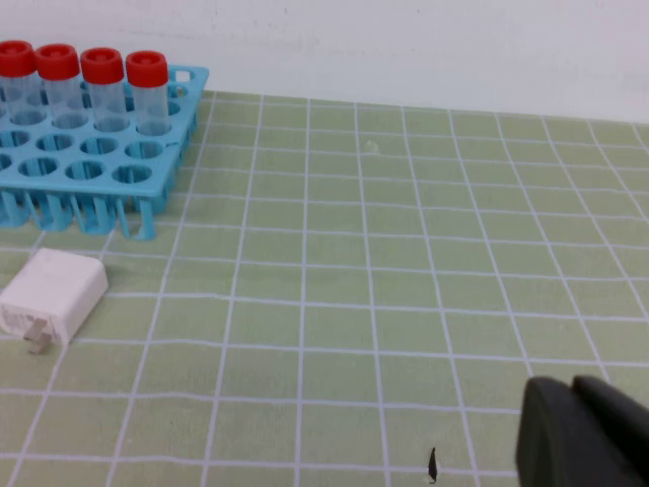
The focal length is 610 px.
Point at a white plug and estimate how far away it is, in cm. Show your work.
Pixel: (57, 294)
Endpoints: (20, 337), (80, 255)
Apparent size = √((80 − 20)² + (337 − 255)²) = 102 px
Actual size ≈ 6.3 cm
Depth = focal length × actual size ÷ apparent size = 610 × 6.3 ÷ 102 = 37.7 cm
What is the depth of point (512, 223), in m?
0.524
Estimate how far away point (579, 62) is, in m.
0.644
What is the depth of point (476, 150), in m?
0.610
